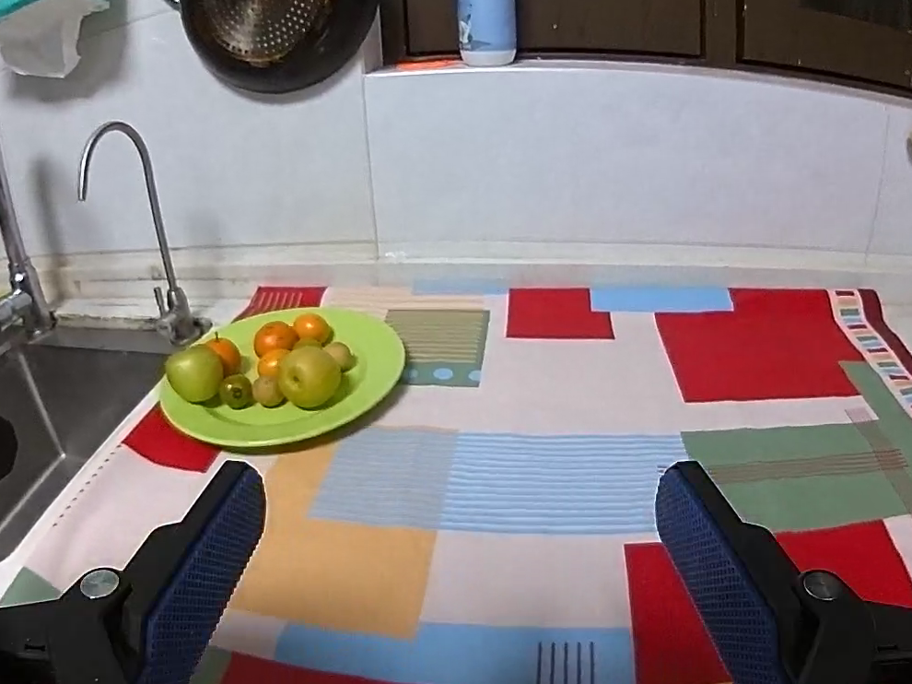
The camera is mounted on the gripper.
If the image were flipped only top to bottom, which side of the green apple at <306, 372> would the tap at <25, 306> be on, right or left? left
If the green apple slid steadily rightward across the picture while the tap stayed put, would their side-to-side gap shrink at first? no
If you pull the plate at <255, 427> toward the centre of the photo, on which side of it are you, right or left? right
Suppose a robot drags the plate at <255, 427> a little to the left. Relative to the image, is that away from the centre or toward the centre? away from the centre
